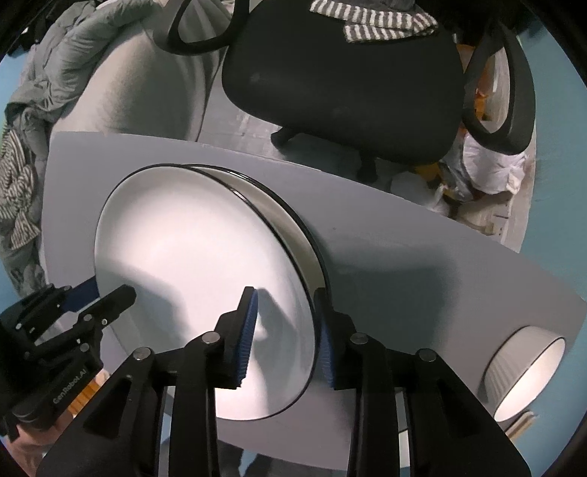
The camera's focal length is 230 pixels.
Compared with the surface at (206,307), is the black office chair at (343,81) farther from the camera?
Yes
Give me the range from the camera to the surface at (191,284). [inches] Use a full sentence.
The surface at (191,284) sits 5.3 inches from the camera.
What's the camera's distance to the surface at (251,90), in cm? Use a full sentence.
Relative to the camera, the surface at (251,90) sits at a depth of 35.6 centimeters.
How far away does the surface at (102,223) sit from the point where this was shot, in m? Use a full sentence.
The range from the camera to the surface at (102,223) is 0.121 meters.
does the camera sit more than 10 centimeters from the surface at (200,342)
No
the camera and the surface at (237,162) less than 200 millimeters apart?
Yes
